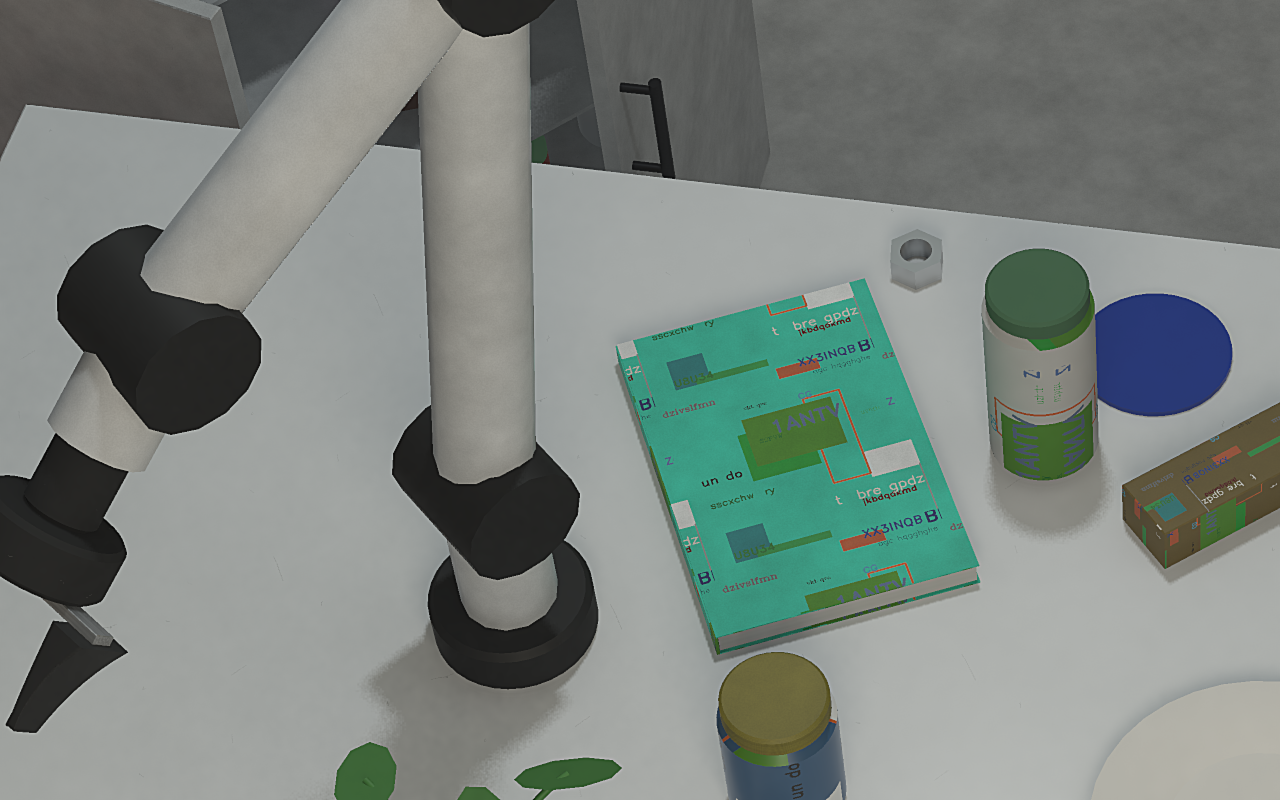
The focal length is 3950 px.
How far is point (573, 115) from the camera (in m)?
3.647
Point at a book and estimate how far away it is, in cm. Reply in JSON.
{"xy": [795, 466], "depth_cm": 241.4}
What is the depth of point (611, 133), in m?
3.245
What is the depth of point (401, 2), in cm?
196.7
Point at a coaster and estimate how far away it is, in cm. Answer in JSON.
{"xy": [1159, 354], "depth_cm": 245.6}
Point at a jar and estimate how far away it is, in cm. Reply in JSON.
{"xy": [780, 731], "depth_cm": 219.0}
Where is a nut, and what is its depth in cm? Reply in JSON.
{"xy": [914, 248], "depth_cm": 252.8}
